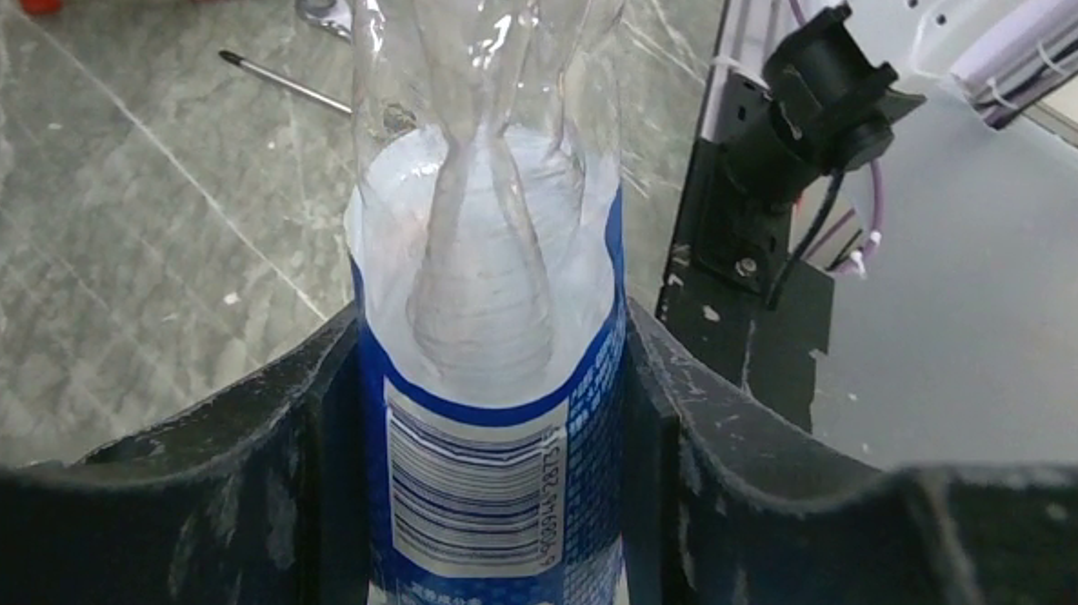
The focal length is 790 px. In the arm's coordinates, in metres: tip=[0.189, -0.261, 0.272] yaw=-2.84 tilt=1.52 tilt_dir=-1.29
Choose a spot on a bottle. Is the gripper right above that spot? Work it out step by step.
Bottle: pixel (491, 229)
Going straight down, the gripper lands at: (505, 307)
Gap right in the picture ≈ -0.016 m
Gap up in the picture ≈ -0.015 m (measured in the arm's xy plane; from this camera angle, the point appears above the landing spot)
Picture right, in the arm's axes = (cos(yaw), sin(yaw)) = (cos(-2.84), sin(-2.84)) = (-0.955, -0.297)
Picture up, in the arm's axes = (-sin(yaw), cos(yaw)) = (0.297, -0.955)
Move = gap right · picture right + gap up · picture up = -0.016 · (-0.955, -0.297) + (-0.015) · (0.297, -0.955) = (0.011, 0.019) m
Target = tip + move = (0.189, -0.261) + (0.011, 0.019) = (0.200, -0.242) m
Distance to move = √(0.011² + 0.019²) = 0.022 m
Lined up (within 0.02 m)? 0.022 ≥ 0.02, so no
